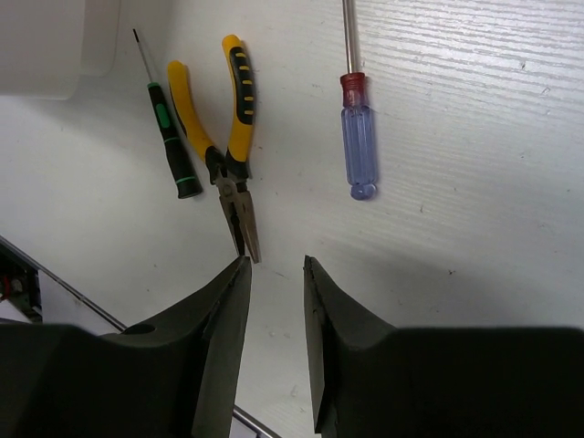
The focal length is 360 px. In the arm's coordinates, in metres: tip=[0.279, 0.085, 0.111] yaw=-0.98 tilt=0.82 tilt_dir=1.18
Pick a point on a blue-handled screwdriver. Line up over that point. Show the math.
Blue-handled screwdriver: pixel (358, 138)
Going straight down, the gripper lands at: (360, 219)
Error right in the image ≈ 0.001 m
Error up in the image ≈ 0.051 m
Image right, in the arm's axes = (cos(yaw), sin(yaw)) = (cos(-0.98), sin(-0.98)) = (0.557, -0.830)
Image up, in the arm's axes = (-sin(yaw), cos(yaw)) = (0.830, 0.557)
Move = error right × image right + error up × image up = 0.001 × (0.557, -0.830) + 0.051 × (0.830, 0.557) = (0.043, 0.028) m
New position = tip + move = (0.279, 0.085) + (0.043, 0.028) = (0.322, 0.113) m
Distance to move = √(0.043² + 0.028²) = 0.051 m
Lined up before moving (within 0.02 m)? 0.051 ≥ 0.02, so no
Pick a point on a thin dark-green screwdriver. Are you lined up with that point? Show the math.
Thin dark-green screwdriver: pixel (173, 145)
Going straight down, the gripper lands at: (360, 219)
Error right in the image ≈ -0.157 m
Error up in the image ≈ 0.045 m
Image right, in the arm's axes = (cos(yaw), sin(yaw)) = (cos(-0.98), sin(-0.98)) = (0.557, -0.830)
Image up, in the arm's axes = (-sin(yaw), cos(yaw)) = (0.830, 0.557)
Move = error right × image right + error up × image up = -0.157 × (0.557, -0.830) + 0.045 × (0.830, 0.557) = (-0.050, 0.155) m
New position = tip + move = (0.279, 0.085) + (-0.050, 0.155) = (0.229, 0.240) m
Distance to move = √((-0.050)² + 0.155²) = 0.163 m
Lined up (within 0.02 m)? 0.163 ≥ 0.02, so no
